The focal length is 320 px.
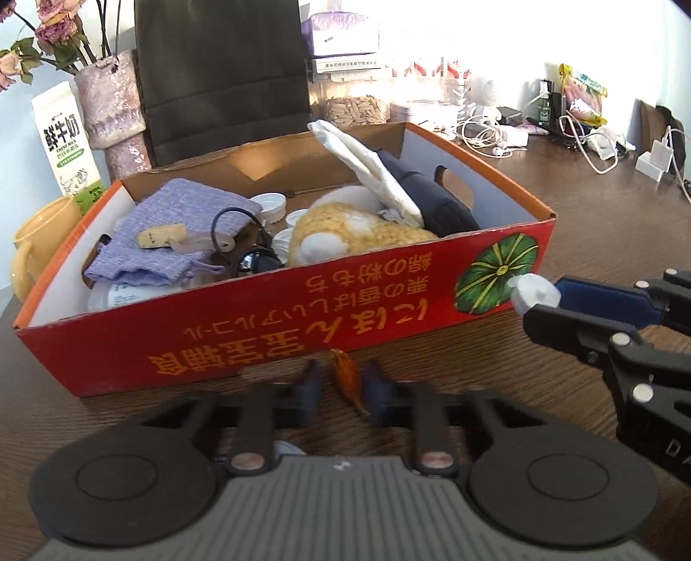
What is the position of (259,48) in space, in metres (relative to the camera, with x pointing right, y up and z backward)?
(-0.120, 0.341, -0.353)

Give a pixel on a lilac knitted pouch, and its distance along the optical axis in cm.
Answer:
(185, 204), 24.2 cm

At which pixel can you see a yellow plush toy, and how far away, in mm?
(346, 233), 173 mm

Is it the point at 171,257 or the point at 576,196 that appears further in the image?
the point at 576,196

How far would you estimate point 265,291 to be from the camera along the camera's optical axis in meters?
0.134

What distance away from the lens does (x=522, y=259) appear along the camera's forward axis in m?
0.165

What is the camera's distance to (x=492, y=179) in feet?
0.669

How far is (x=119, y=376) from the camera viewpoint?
150 millimetres

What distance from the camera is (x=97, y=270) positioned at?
16.9cm

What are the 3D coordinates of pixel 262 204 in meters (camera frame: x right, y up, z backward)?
(-0.078, 0.080, -0.294)

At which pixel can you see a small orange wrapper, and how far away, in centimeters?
(346, 376), 16.1 centimeters

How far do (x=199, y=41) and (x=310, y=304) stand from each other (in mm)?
449

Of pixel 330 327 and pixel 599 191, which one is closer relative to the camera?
pixel 330 327

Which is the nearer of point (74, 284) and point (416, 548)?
point (416, 548)

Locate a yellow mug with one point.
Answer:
[39, 242]

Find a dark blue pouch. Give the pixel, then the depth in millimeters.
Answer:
(436,199), 186 millimeters

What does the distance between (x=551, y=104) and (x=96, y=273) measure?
83.9 centimetres

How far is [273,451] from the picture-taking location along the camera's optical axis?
2.47 inches

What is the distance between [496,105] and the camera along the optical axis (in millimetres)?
525

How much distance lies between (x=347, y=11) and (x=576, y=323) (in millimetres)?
470

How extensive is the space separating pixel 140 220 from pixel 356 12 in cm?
40.1

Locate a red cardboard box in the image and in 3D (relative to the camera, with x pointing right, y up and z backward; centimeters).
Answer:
[259, 328], at (-4.0, -1.9, -14.9)

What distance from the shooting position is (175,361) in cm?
15.2
